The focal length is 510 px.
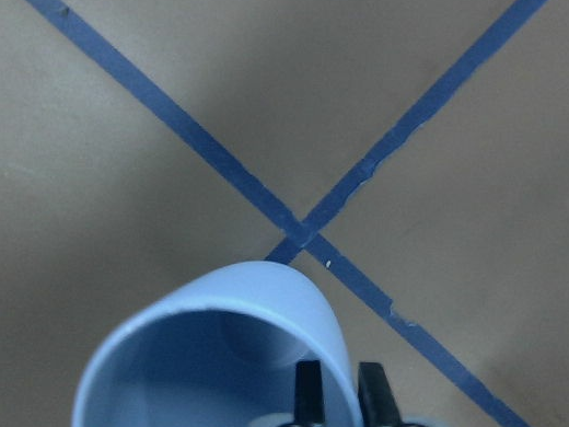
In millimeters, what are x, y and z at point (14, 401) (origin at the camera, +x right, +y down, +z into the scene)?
(-131, 91, 249)

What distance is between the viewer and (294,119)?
0.224 m

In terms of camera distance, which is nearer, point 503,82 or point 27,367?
point 503,82

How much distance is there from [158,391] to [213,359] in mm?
39

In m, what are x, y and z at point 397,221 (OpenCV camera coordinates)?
(0.052, 0.004, 0.233)

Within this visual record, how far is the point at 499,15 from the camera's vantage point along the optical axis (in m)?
0.215

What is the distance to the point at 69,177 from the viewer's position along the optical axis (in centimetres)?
22.9

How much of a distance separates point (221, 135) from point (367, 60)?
7.1 centimetres

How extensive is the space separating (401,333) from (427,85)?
116mm

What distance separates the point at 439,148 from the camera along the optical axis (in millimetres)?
226

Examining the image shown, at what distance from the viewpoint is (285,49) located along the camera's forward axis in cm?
21.8

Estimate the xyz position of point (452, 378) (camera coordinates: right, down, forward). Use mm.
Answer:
(83, 81, 247)

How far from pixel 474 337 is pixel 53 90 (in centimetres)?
22.4

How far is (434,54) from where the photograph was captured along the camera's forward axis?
0.218 metres

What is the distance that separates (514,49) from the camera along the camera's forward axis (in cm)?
21.8

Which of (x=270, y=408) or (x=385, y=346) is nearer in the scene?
(x=270, y=408)

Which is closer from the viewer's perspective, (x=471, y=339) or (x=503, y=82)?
(x=503, y=82)

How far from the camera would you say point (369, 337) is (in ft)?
0.799

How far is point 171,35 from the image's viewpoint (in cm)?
21.7

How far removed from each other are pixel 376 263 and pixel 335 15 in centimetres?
11.2

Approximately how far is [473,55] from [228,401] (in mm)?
180
